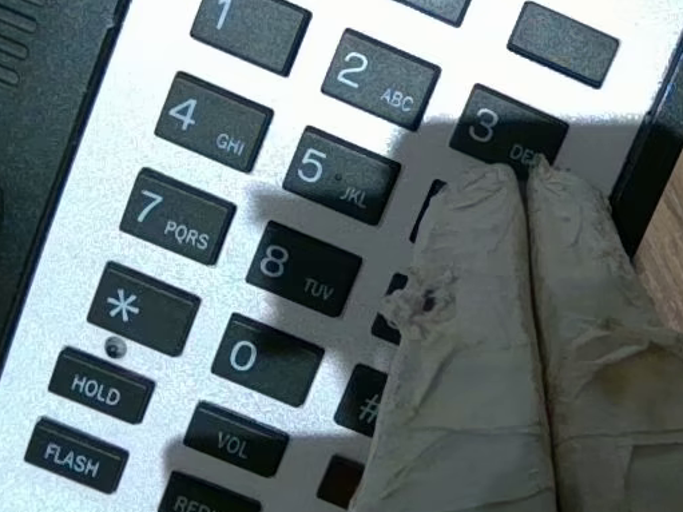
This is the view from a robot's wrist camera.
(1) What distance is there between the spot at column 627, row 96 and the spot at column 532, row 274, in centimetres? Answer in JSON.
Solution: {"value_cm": 3.9}
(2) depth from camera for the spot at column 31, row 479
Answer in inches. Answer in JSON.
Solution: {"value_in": 5.6}
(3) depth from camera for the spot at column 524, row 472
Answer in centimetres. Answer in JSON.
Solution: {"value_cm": 7.5}
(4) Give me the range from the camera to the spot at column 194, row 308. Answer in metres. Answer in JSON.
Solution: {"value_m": 0.134}
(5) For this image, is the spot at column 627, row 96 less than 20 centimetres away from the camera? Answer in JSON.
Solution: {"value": true}
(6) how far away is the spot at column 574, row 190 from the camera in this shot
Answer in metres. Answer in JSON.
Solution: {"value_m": 0.108}
